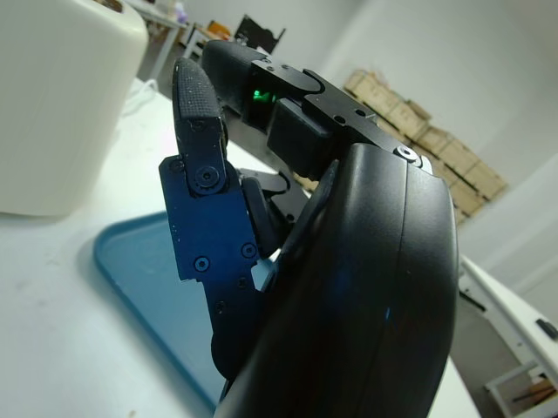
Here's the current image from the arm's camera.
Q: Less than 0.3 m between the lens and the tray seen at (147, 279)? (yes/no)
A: Yes
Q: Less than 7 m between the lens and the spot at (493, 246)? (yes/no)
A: Yes
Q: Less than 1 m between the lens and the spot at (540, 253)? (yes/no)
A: No
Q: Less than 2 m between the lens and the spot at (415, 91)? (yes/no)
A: No
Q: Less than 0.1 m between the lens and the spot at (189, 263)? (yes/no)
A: Yes
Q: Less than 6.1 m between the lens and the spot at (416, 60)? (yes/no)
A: Yes
